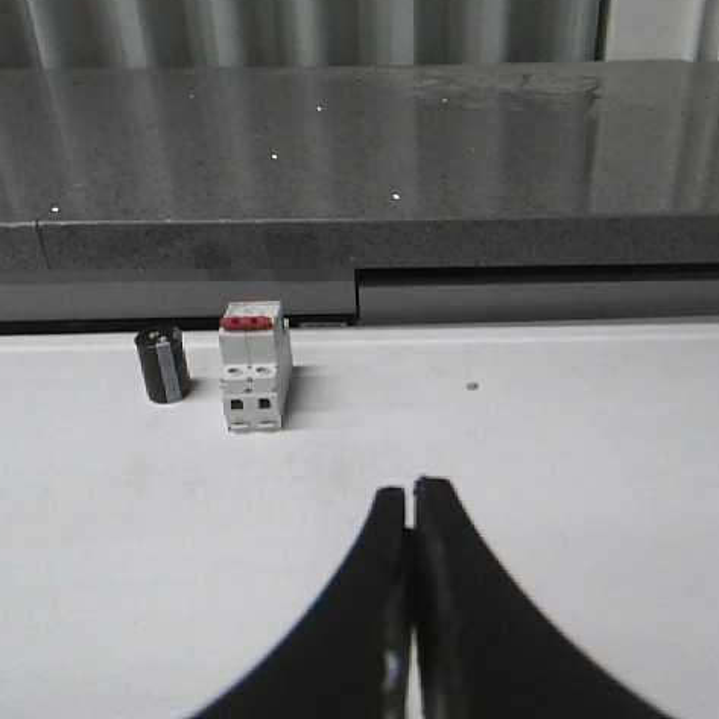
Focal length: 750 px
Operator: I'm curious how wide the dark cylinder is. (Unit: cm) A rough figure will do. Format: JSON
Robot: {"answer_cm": 3}
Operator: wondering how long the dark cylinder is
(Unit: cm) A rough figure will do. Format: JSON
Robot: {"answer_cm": 5}
